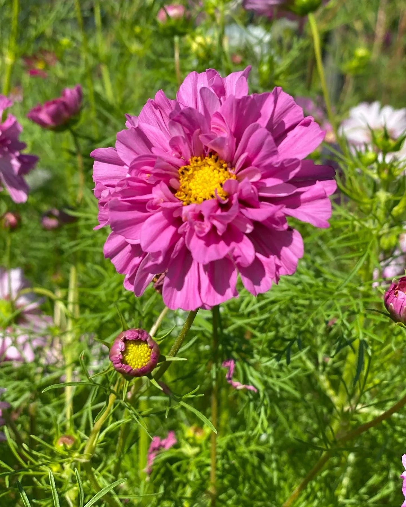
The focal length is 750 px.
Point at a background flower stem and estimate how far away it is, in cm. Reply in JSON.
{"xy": [322, 70], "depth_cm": 35.6}
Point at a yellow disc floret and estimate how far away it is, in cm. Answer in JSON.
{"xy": [203, 179], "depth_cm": 22.4}
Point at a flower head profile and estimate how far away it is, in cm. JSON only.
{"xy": [210, 191], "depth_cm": 22.2}
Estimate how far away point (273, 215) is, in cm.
21.2
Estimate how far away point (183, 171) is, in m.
0.226
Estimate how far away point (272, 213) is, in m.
0.209
